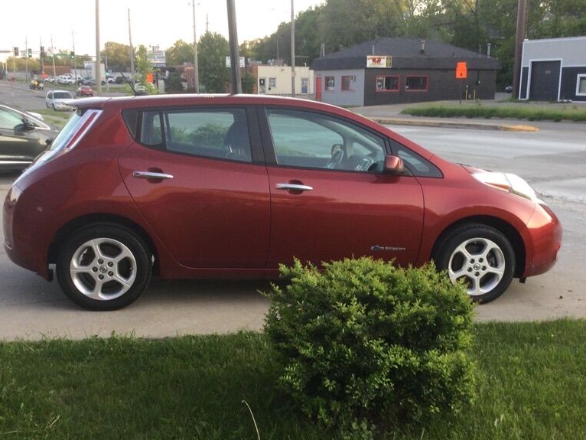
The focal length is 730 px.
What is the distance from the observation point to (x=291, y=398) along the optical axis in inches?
139

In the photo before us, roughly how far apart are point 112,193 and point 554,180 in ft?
33.4

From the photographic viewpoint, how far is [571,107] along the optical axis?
1757 inches

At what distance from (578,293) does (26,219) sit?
4551mm

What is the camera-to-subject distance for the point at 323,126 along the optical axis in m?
5.90

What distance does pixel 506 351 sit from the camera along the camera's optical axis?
4.49 meters

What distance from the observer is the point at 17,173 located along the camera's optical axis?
14820 mm

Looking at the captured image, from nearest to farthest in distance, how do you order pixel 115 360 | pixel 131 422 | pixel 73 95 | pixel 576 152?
pixel 131 422 → pixel 115 360 → pixel 576 152 → pixel 73 95

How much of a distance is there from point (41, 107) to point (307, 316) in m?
56.0

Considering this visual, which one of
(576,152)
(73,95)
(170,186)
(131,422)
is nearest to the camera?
(131,422)

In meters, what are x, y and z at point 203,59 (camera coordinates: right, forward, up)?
(-7.26, 59.78, 12.96)

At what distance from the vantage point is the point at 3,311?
18.7ft

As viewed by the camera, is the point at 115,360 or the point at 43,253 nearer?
the point at 115,360

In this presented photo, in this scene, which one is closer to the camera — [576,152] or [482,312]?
[482,312]

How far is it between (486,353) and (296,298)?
62.3 inches

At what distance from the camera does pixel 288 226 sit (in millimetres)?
5646

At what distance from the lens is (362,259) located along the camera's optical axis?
3668 mm

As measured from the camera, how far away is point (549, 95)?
55422 millimetres

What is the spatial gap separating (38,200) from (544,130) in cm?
2574

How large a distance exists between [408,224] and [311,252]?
0.79m

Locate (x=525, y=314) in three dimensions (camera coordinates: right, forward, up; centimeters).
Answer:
(180, 566, -73)

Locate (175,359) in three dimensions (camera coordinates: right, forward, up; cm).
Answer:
(-70, 438, -83)

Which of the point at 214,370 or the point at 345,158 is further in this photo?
the point at 345,158
